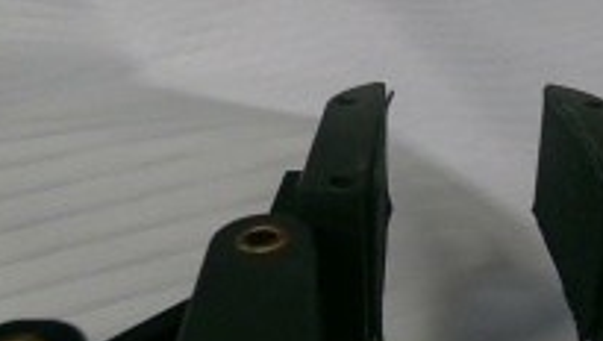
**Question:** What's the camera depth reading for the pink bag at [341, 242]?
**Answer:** I can't spot any pink bag.

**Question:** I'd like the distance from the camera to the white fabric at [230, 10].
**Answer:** Estimated at 0.205 m.

